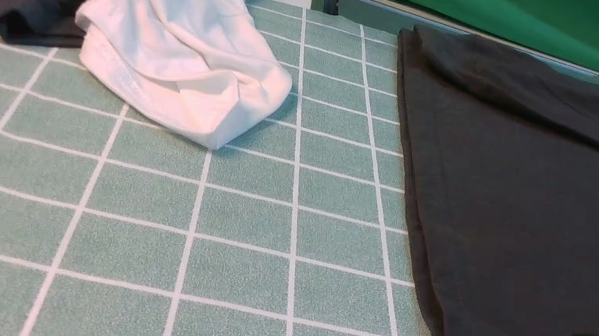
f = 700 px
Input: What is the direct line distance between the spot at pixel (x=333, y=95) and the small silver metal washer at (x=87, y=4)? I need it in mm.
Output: can't see any small silver metal washer
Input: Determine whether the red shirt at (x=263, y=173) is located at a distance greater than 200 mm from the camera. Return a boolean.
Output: red shirt not visible
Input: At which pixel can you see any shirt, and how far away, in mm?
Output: (x=594, y=214), 443 mm
